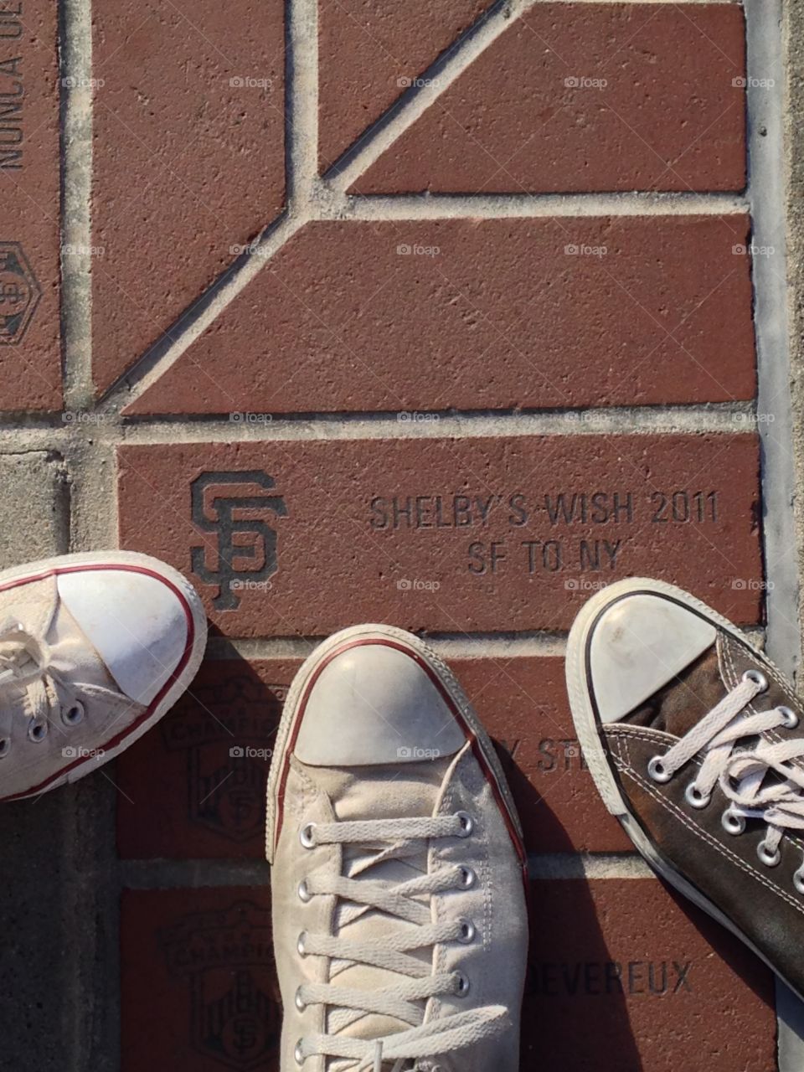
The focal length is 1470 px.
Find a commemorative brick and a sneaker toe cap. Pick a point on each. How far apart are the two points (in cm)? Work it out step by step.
Commemorative brick: pixel (445, 524), depth ~ 57.6 cm
Sneaker toe cap: pixel (376, 710), depth ~ 55.9 cm
Difference across the image ~ 7.6 cm
Depth difference = 57.6 - 55.9 = 1.7 cm
Straight-line distance = sqrt(difference across the image**2 + depth difference**2) = sqrt(7.6**2 + 1.7**2) = 7.8 cm
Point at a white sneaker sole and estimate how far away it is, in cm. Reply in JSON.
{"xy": [448, 688], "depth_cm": 56.5}
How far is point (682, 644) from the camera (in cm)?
56.7
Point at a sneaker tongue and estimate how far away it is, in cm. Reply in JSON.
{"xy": [375, 925], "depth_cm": 56.0}
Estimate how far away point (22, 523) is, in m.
0.578
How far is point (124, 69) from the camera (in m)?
0.582
